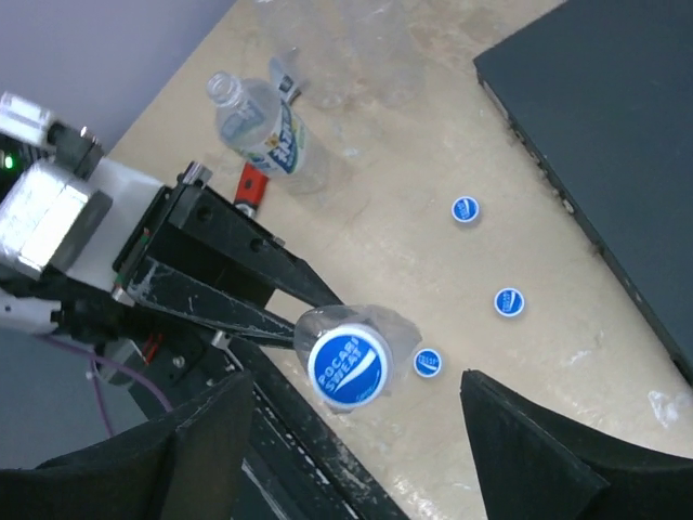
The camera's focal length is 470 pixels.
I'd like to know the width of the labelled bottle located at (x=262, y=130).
2.7 inches.
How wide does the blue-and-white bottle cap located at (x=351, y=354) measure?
1.2 inches.
